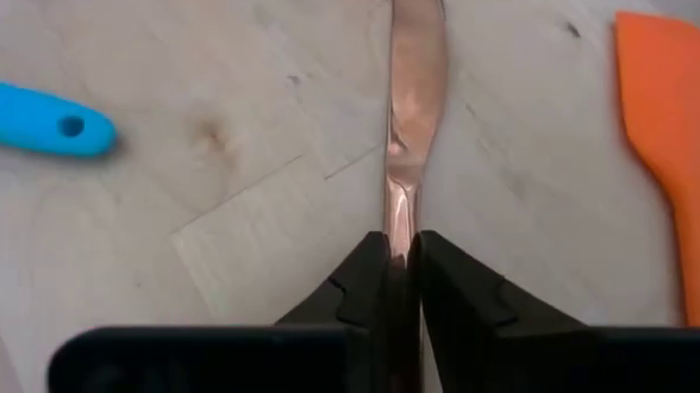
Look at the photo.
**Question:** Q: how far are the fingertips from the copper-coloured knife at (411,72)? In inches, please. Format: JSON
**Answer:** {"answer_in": 2.2}

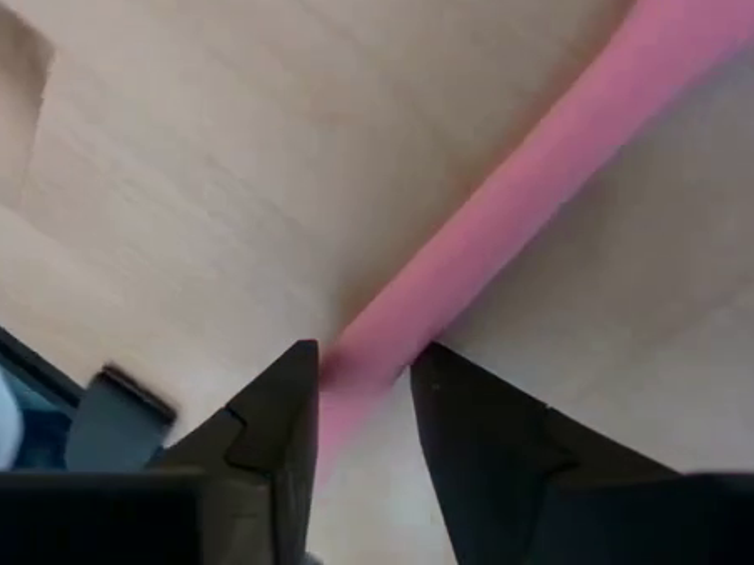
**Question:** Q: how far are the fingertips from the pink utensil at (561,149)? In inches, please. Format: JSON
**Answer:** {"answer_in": 2.2}

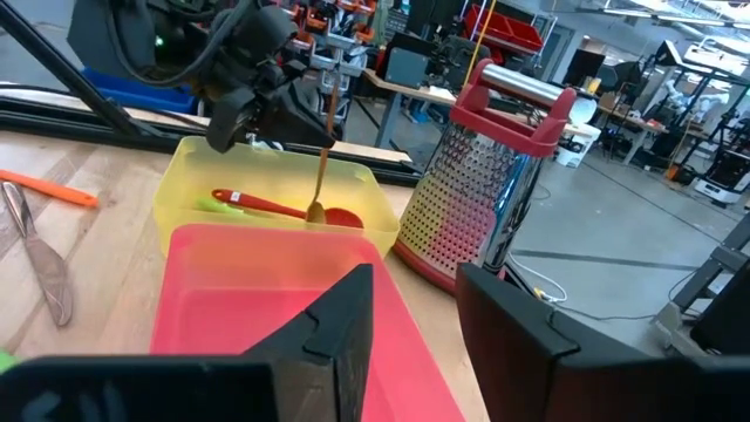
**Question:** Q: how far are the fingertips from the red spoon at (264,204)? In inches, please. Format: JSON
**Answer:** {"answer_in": 16.4}

